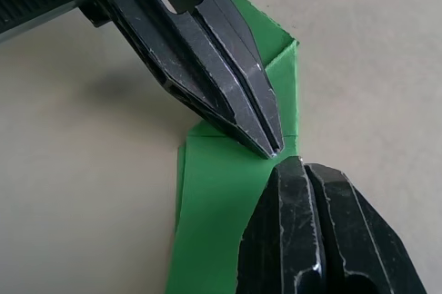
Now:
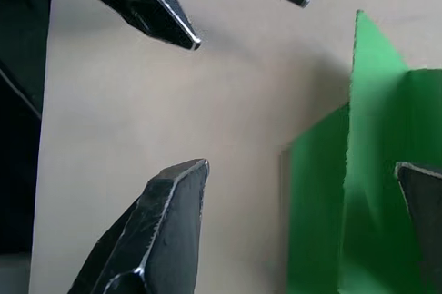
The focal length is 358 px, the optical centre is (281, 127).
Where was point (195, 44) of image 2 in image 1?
moved
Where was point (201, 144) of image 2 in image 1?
[58, 170]
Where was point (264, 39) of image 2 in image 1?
hidden
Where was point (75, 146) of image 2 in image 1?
out of view
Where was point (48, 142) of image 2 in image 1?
out of view
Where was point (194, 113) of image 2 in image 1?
[49, 125]
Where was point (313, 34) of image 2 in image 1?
hidden
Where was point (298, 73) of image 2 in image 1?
hidden
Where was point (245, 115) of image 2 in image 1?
[120, 123]
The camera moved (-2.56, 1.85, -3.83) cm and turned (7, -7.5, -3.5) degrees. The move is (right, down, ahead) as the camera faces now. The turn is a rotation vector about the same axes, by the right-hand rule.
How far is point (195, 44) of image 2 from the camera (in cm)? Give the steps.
Same point in image 1: it moved, so can't triangulate
Estimated depth ≈ 12.1 cm
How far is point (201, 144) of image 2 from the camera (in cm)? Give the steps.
Same point in image 1: (58, 170)
Lens distortion: small
Without the rotation = (58, 170) rotated by (-7, 7.5, 3.5) degrees = (112, 199)
Parallax in x = 112 − 201 = -89 px
Pixels from centre = 112 − 281 = -169 px
Depth = (focal length × move right − pixels from centre × move ahead) / parallax = (358 × (-2.56) − (-169) × (-3.83)) / (-89) = (-916.48 − 647.27) / (-89) = -1563.75 / (-89) = 17.6 cm
